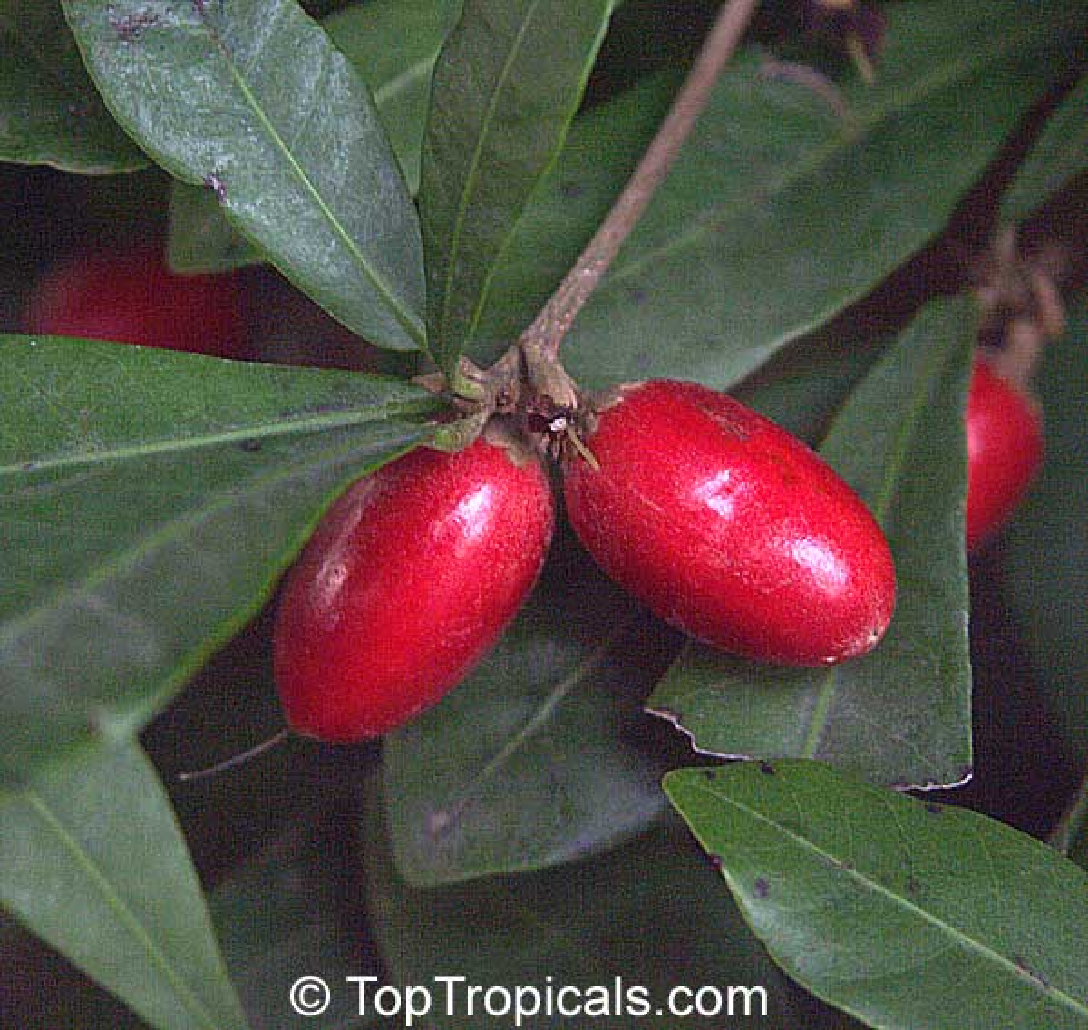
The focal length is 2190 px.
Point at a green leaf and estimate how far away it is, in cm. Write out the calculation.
Pixel: (931, 608)
Edge pixels: (815, 757), (967, 303)
Apparent size = √((967 − 815)² + (757 − 303)²) = 479 px
True size ≈ 3.5 cm
Depth = focal length × true size ÷ apparent size = 2190 × 3.5 ÷ 479 = 16.0 cm
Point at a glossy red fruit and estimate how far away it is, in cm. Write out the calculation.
Pixel: (731, 526)
Edge pixels: (593, 432), (880, 631)
Apparent size = √((880 − 593)² + (631 − 432)²) = 349 px
True size ≈ 2.3 cm
Depth = focal length × true size ÷ apparent size = 2190 × 2.3 ÷ 349 = 14.4 cm
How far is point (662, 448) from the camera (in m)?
0.147
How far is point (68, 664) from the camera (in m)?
0.115
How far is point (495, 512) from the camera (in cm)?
14.8
